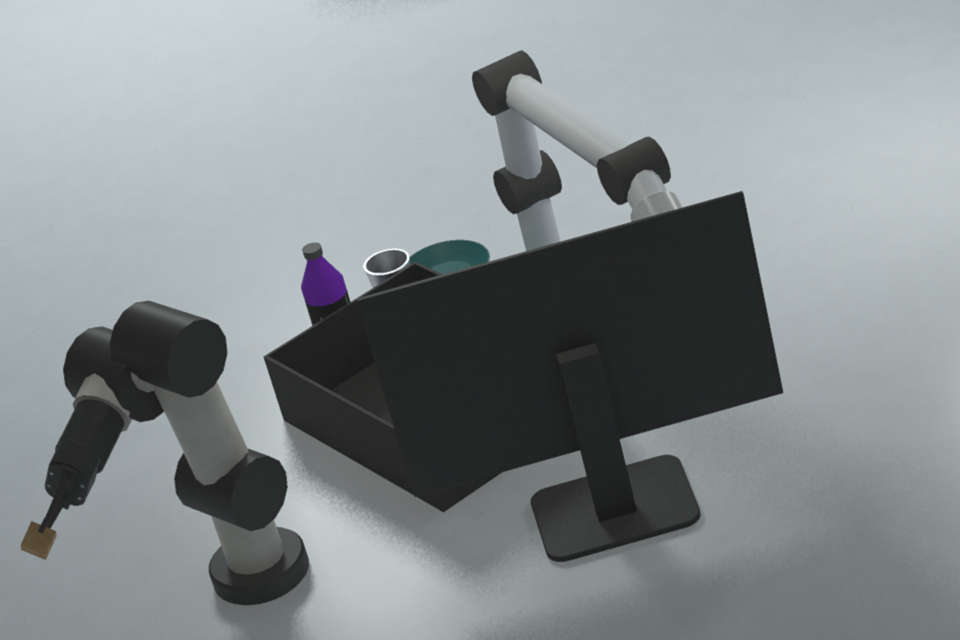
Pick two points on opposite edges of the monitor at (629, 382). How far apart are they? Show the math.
True size ≈ 52.4 cm
Edges: (400, 447), (773, 342)
Size in pixels = √((773 - 400)² + (447 - 342)²) = 387 px
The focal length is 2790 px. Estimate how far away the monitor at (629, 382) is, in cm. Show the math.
Depth = focal length · true size / size in pixels = 2790 · 52.4 / 387 = 377.8 cm
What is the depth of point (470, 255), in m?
4.52
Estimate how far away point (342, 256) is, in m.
4.63
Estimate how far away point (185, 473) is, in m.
3.84
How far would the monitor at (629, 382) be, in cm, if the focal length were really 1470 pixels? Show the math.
Depth = focal length · true size / size in pixels = 1470 · 52.4 / 387 = 199.0 cm
